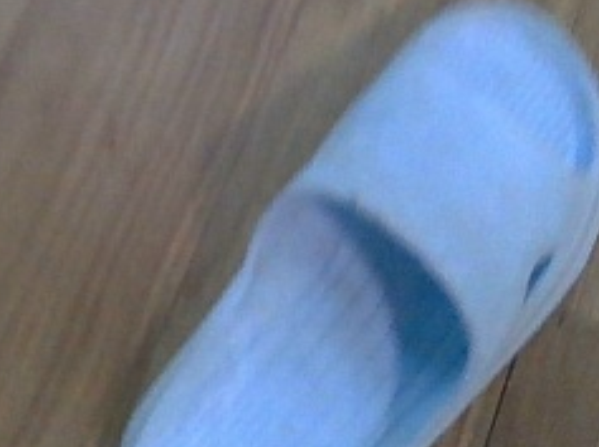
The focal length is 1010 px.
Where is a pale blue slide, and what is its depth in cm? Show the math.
Position in the image: (441, 223)
Endpoints: (266, 214), (477, 395)
Apparent span = sqrt((477 - 266)^2 + (395 - 214)^2) = 278 px
Real span: about 10.2 cm
Depth = focal length * real span / apparent span = 1010 * 10.2 / 278 = 37.1 cm
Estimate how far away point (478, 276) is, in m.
0.346
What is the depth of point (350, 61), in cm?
44.7
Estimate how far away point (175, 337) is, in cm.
41.5
